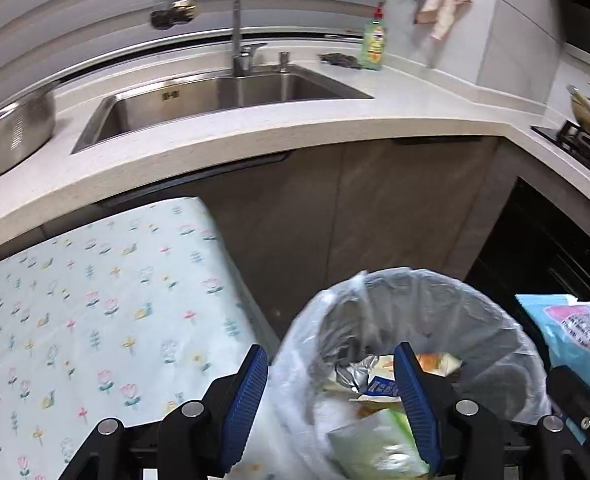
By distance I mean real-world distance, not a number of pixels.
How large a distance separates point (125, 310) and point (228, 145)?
0.251 meters

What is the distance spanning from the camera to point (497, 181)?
722mm

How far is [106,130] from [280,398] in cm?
64.5

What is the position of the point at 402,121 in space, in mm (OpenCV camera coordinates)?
(186, -218, 496)

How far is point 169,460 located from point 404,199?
690 mm

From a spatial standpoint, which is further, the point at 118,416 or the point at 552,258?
the point at 552,258

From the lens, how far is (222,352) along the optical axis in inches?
9.03

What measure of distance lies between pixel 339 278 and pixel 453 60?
2.453 ft

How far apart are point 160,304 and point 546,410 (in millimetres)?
375

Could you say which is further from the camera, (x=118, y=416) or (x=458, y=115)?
(x=458, y=115)

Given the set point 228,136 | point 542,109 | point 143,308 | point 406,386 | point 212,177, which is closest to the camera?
point 406,386

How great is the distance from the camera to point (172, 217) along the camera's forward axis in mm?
364

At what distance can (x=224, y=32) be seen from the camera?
78.2 centimetres

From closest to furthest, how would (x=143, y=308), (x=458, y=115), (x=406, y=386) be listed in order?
(x=406, y=386) < (x=143, y=308) < (x=458, y=115)

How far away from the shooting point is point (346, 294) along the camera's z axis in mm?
262

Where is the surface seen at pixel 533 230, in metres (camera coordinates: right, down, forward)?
(0.646, -0.043, 0.648)

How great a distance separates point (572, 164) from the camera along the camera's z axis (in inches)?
19.33

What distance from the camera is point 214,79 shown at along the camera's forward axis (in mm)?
756

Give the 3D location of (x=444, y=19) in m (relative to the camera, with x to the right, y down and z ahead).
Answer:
(0.402, -0.660, 0.636)

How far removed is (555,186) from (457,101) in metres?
0.348

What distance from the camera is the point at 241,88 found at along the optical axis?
2.546 ft

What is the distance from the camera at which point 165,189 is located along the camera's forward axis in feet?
1.307

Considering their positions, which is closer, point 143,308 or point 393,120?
point 143,308
